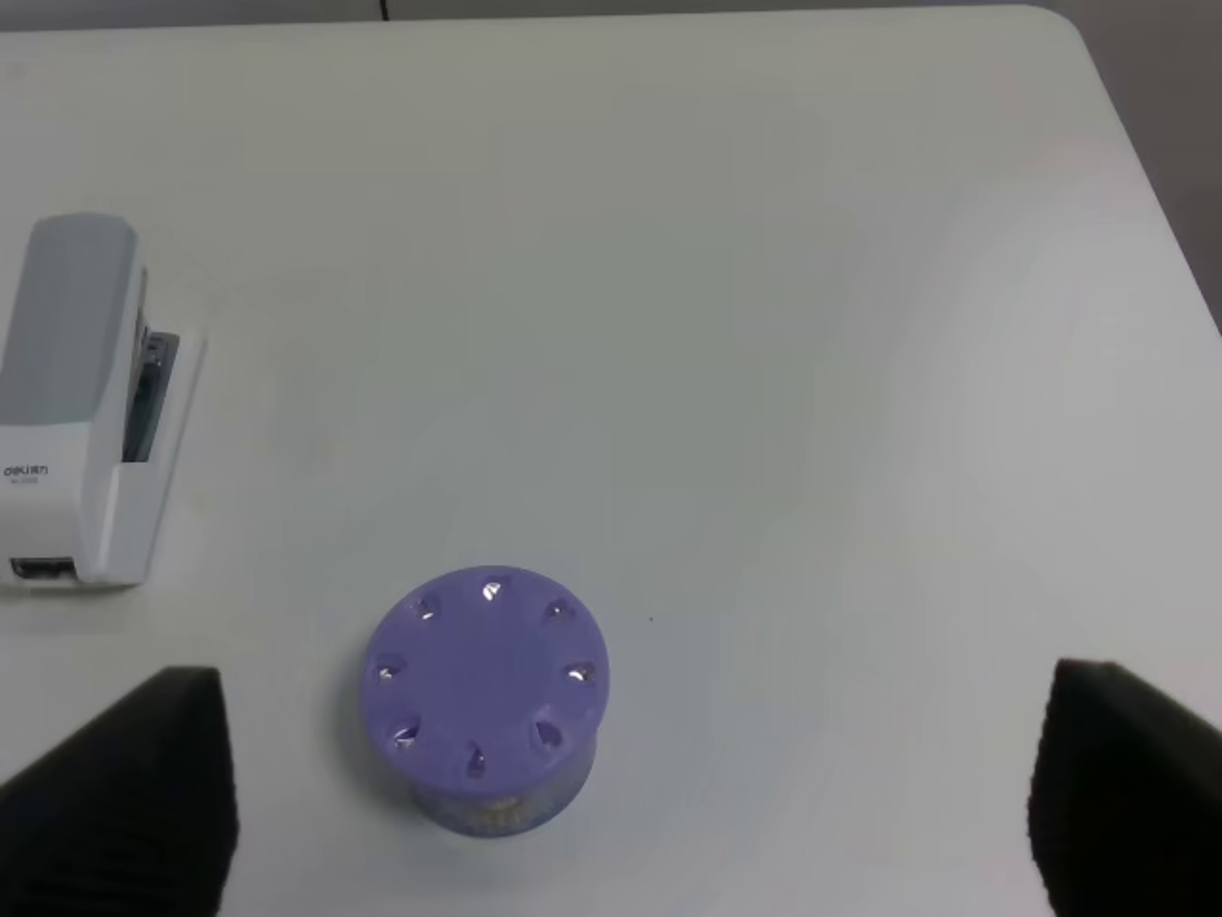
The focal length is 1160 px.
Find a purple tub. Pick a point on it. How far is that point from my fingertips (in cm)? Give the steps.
Where the fingertips would meet: pixel (639, 749), depth ≈ 12.0 cm
Purple tub: pixel (487, 696), depth ≈ 34.7 cm
Forward = object depth − fingertip depth = 34.7 − 12.0 = 22.7 cm
Right of the fingertips ≈ -4.0 cm
Down from the fingertips ≈ 4.1 cm
Distance = √(forward² + right² + down²) = √(22.7² + (-4.0)² + 4.1²) = 23.4 cm
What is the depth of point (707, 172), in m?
0.580
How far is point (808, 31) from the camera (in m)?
0.654
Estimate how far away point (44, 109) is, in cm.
60.3
